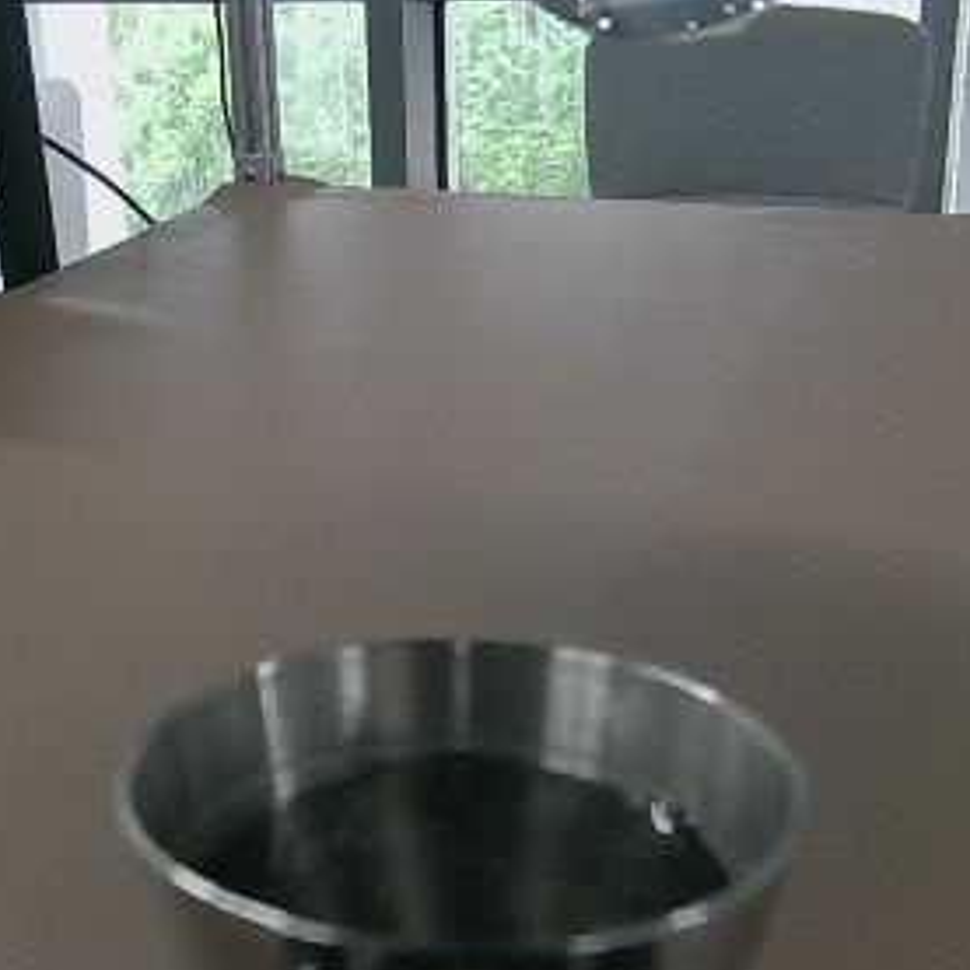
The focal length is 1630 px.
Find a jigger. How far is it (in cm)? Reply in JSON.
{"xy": [474, 873], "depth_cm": 12.2}
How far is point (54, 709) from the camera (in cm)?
55.6
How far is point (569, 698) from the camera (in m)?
0.125
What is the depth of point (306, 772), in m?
0.125
